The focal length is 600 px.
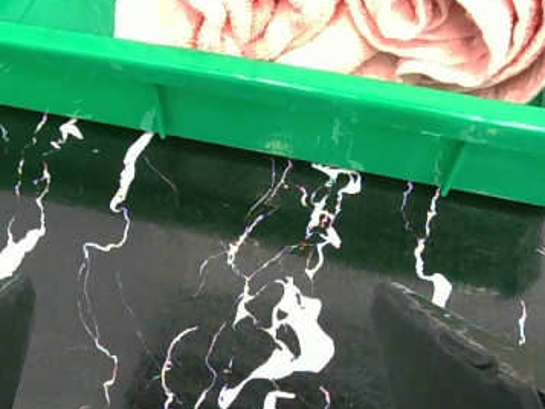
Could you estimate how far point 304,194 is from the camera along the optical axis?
267 millimetres

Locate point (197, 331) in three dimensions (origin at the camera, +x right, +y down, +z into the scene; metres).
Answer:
(-0.030, 0.050, 0.231)

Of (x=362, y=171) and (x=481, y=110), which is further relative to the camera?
(x=362, y=171)

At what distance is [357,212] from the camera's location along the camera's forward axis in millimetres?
262

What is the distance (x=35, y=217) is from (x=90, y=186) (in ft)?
0.092

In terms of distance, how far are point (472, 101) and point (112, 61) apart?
5.18 inches

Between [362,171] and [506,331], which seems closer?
[506,331]

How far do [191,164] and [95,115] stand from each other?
0.166 feet

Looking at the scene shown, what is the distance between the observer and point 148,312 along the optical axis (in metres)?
0.234

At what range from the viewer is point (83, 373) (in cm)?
22.0

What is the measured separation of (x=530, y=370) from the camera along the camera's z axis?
0.095 m

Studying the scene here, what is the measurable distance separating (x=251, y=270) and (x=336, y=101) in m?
0.077

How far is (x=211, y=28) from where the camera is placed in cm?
24.8

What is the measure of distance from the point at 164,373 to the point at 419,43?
0.168 metres

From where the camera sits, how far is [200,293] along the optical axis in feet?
0.786

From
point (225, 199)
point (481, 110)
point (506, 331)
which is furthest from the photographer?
point (225, 199)

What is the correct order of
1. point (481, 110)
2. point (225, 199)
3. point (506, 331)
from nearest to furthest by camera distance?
point (481, 110) → point (506, 331) → point (225, 199)

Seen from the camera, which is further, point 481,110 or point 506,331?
point 506,331

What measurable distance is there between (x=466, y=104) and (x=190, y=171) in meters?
0.122

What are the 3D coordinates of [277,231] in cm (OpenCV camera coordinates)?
(0.1, 1.2, 25.6)

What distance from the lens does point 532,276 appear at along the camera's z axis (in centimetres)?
24.8

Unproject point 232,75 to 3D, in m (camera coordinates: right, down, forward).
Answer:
(-0.015, -0.047, 0.219)

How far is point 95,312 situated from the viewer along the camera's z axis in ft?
0.767
